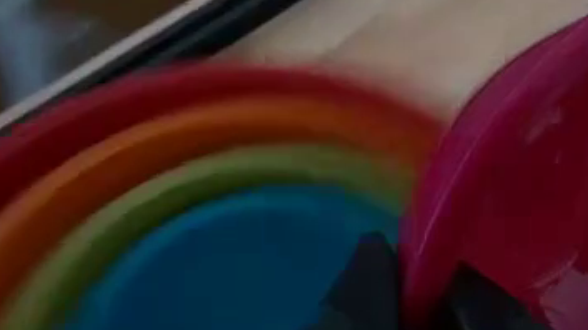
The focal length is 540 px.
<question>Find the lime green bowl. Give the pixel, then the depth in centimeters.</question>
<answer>(89,262), 20cm</answer>
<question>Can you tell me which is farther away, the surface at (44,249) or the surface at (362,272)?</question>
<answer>the surface at (44,249)</answer>
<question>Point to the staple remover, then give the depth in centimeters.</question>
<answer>staple remover not visible</answer>
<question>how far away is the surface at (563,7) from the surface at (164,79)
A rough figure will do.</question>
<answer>26cm</answer>
